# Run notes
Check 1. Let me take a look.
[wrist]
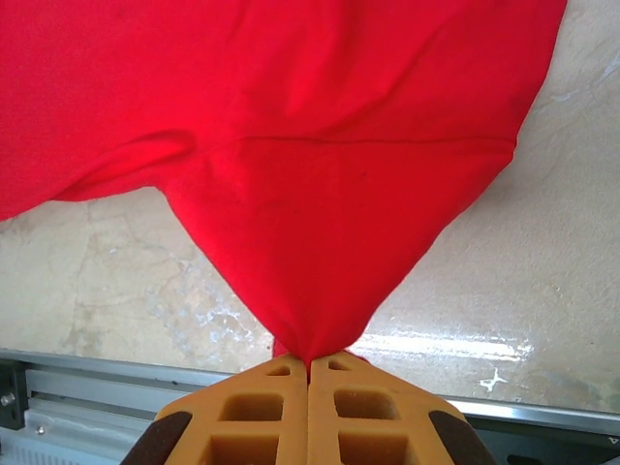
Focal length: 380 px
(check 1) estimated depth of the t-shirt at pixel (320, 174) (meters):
0.223
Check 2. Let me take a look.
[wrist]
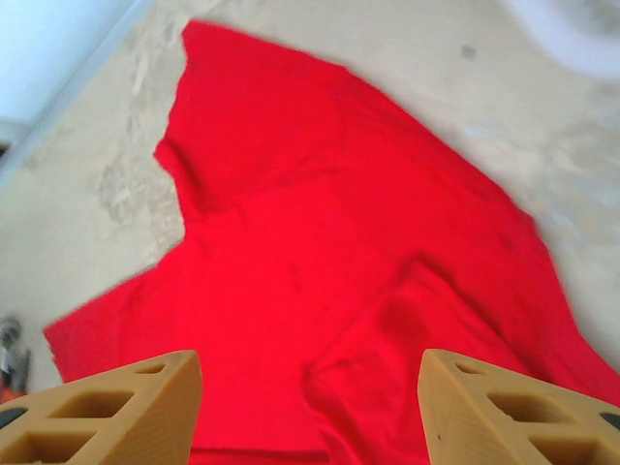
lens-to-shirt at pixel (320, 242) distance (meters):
0.321
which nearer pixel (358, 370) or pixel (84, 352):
pixel (358, 370)
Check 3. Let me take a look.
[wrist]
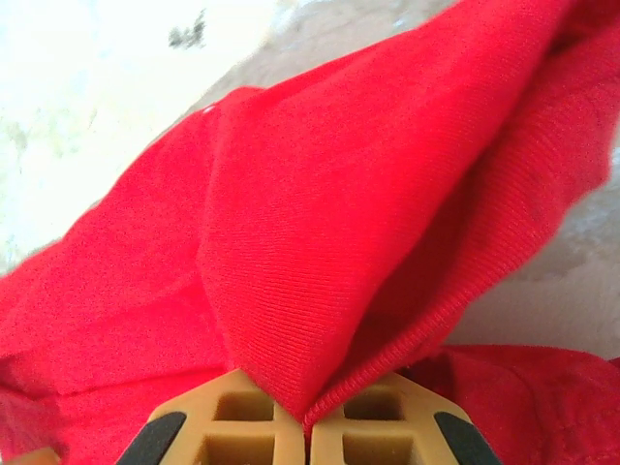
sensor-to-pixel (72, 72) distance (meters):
0.279
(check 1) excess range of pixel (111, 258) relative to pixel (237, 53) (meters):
0.073
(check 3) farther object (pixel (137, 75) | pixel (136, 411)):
pixel (136, 411)
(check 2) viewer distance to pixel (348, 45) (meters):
0.304
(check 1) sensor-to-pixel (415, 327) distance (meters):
0.224
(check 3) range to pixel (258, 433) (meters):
0.060
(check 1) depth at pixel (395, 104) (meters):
0.211
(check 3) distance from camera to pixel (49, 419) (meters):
0.340
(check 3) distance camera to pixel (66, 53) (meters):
0.278
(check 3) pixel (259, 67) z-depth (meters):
0.212
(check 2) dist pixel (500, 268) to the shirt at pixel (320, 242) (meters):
0.137
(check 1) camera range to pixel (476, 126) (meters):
0.199
